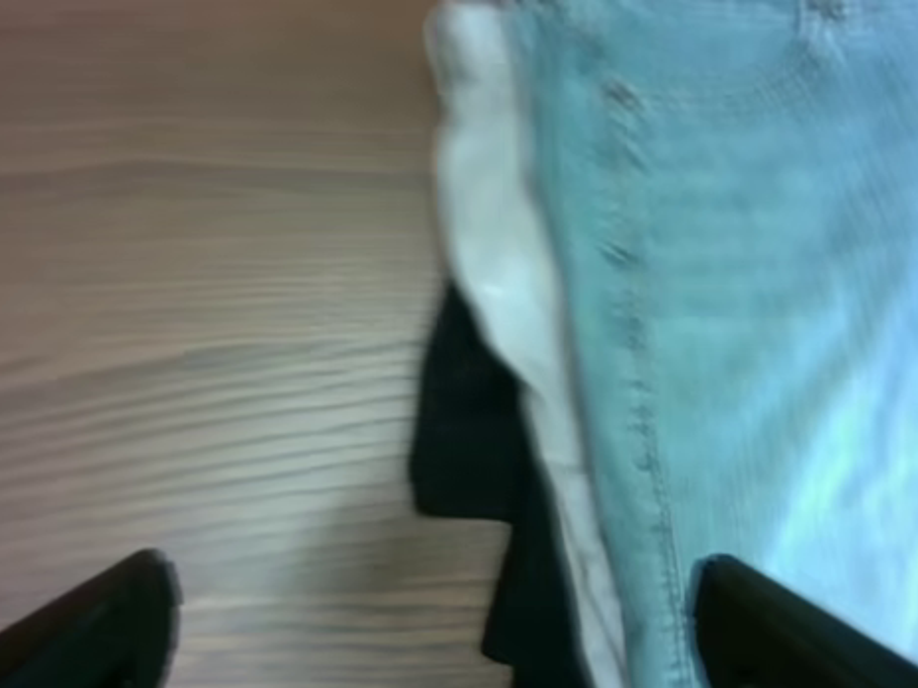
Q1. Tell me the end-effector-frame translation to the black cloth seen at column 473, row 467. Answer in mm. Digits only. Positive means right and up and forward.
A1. 19, -108, 188

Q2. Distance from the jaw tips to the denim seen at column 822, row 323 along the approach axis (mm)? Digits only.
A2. 178

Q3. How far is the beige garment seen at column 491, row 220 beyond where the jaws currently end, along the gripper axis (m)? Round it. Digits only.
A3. 0.23

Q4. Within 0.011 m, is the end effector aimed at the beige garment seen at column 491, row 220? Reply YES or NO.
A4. NO

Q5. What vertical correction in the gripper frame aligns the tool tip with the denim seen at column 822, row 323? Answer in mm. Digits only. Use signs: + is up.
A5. -28

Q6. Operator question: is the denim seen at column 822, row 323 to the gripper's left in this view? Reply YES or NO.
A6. NO

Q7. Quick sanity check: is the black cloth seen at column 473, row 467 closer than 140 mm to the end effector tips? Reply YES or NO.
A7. NO

